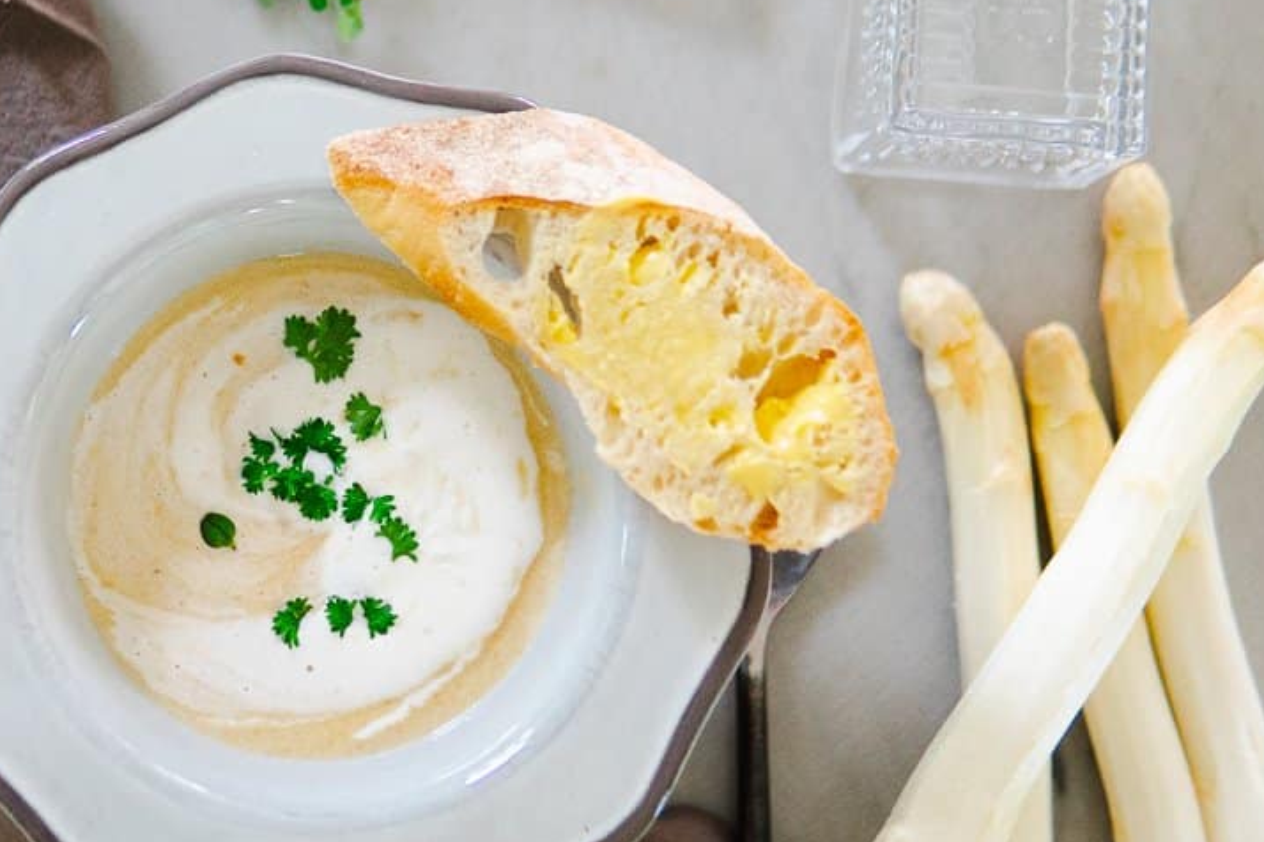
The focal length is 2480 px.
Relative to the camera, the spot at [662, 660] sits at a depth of 57.6 centimetres.
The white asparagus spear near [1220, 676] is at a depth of 65.1 centimetres.
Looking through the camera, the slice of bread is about 56.5 centimetres away.
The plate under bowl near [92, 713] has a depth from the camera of 58.1 centimetres.
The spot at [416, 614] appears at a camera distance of 59.7 centimetres.
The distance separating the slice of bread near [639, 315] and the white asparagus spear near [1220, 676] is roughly 20.7 centimetres.
